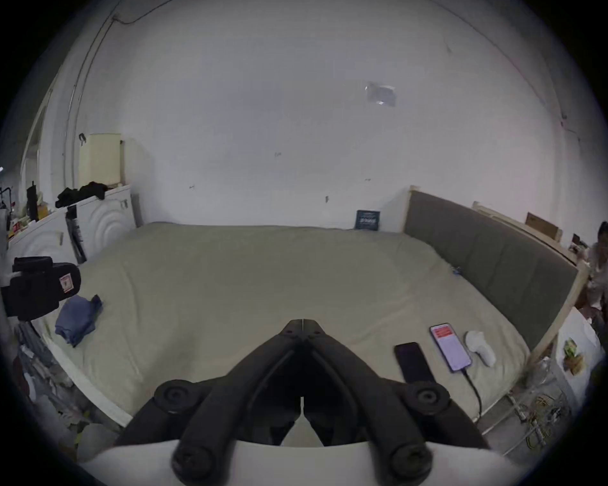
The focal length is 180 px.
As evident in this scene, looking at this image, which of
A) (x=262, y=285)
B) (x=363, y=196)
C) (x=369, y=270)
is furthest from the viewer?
(x=363, y=196)

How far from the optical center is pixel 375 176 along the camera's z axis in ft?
3.708

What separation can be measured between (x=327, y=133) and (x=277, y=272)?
920mm

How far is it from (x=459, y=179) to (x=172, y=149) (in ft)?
7.510

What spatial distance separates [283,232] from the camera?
1.074 metres

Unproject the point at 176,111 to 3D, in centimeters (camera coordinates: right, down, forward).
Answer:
(-94.9, -98.1, 89.3)

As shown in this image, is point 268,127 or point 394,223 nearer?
point 268,127

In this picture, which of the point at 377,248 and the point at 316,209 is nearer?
the point at 377,248

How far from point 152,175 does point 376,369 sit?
1.785m

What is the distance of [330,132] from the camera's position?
102.2 cm

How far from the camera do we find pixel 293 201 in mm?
1191

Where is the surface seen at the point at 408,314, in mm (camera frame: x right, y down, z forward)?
(316, 216, 469)

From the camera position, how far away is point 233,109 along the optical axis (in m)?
0.941

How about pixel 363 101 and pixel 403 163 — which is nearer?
pixel 363 101

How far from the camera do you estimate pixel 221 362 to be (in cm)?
31.6

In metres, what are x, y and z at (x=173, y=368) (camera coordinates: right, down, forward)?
(-0.285, 0.274, 0.265)

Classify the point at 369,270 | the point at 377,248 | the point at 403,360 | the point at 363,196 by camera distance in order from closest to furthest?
the point at 403,360
the point at 369,270
the point at 377,248
the point at 363,196

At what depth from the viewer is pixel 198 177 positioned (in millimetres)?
1107

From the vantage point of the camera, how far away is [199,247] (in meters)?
0.812

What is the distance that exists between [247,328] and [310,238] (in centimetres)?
65.8

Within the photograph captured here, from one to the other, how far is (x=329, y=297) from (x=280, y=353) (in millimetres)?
504

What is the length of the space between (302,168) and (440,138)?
111.5 centimetres

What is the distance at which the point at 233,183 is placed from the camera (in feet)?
3.730
